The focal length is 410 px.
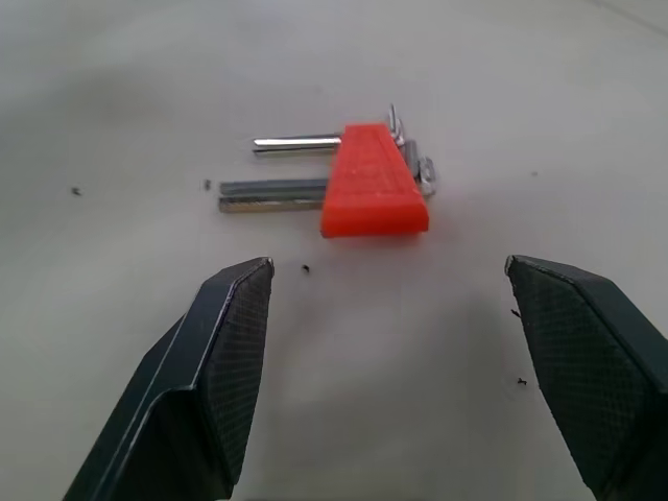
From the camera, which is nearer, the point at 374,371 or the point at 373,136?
the point at 374,371

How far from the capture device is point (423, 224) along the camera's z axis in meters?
0.113

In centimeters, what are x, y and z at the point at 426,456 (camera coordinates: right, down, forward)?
(1.9, 4.0, 8.0)

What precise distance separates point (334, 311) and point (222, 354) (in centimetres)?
4.2

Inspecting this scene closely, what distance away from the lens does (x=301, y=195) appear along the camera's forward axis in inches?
5.09

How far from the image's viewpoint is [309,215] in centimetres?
12.7

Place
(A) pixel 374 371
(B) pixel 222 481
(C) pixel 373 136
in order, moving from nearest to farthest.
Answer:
(B) pixel 222 481
(A) pixel 374 371
(C) pixel 373 136

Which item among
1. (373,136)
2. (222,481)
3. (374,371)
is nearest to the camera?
(222,481)

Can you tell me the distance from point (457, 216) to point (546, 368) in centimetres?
5.2

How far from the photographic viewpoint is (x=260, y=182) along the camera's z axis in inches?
5.25

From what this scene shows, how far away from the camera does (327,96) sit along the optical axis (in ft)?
0.525

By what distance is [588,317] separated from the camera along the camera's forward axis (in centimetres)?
6.8

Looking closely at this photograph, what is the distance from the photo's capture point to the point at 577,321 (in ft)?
0.233

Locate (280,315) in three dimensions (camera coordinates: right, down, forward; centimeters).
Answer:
(-1.3, 1.7, 10.4)

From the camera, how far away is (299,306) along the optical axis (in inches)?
4.16

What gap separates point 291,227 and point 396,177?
3.4 centimetres

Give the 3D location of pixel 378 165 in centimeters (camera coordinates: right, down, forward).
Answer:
(1.4, -2.5, 12.5)

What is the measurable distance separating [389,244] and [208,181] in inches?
2.52

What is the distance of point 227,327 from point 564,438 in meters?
0.063

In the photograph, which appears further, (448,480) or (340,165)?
(340,165)

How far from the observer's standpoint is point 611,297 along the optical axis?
0.070 metres
